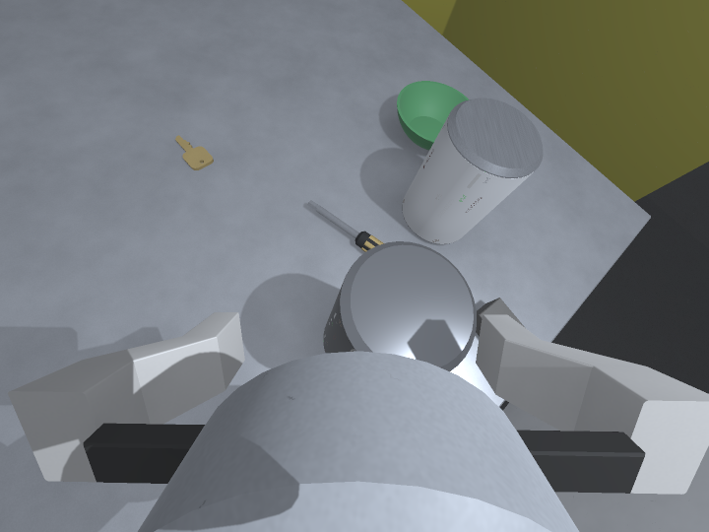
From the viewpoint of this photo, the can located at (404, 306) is 12.7 cm away.
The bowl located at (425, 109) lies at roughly 34.9 cm from the camera.
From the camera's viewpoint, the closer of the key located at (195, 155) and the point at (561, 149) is the key located at (195, 155).
